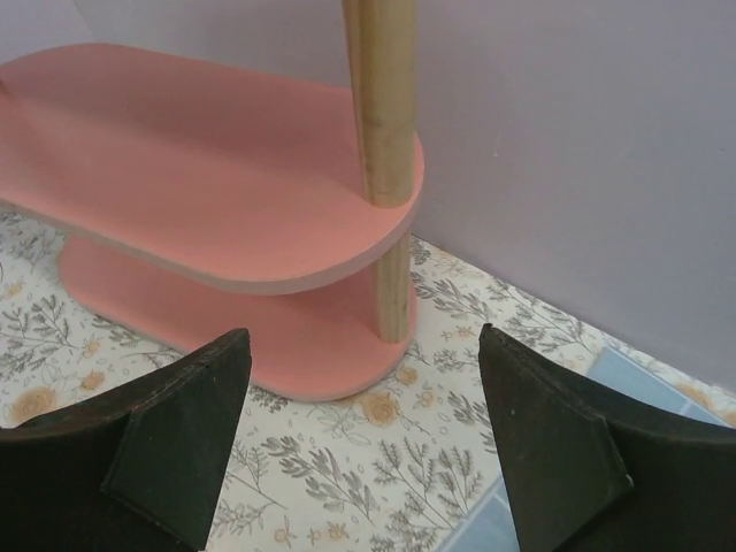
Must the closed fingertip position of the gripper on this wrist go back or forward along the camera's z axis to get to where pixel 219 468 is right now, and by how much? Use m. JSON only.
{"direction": "back", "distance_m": 0.031}

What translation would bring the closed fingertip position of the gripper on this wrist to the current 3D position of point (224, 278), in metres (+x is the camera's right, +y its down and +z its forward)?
(-0.075, -0.020, 0.090)

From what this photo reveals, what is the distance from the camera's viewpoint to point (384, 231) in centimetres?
25.0

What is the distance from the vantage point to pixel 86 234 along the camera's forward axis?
0.884ft

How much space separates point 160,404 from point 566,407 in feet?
0.253

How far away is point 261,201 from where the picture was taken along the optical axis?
0.883 feet

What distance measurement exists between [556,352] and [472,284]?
0.336 ft

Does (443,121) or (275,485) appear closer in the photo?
(275,485)

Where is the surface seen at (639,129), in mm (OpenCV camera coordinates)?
(182, -101, 299)

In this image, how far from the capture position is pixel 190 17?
509mm

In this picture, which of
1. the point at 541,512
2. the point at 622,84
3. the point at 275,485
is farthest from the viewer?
the point at 275,485

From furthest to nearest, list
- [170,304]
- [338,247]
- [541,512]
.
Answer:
[170,304] > [338,247] > [541,512]

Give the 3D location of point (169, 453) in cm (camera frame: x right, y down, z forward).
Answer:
(-4.0, 3.5, 9.0)

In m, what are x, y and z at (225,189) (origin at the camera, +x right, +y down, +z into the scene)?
(-0.088, -0.057, 0.278)

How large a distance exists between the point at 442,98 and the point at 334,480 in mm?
326

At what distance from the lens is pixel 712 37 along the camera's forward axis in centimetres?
24.2

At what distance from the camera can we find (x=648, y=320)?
395mm

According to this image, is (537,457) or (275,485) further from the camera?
(275,485)

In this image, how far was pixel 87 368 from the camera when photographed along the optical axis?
432 millimetres

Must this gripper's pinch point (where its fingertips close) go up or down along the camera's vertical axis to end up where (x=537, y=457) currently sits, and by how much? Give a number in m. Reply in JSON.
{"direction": "down", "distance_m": 0.019}

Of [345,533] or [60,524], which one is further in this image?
[345,533]

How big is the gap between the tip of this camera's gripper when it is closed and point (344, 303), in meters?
0.273

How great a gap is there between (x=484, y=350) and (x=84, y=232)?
248mm

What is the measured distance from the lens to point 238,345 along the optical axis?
0.446 feet

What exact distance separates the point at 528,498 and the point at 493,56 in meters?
0.316

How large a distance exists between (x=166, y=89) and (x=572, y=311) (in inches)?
15.87

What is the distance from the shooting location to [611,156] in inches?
12.71
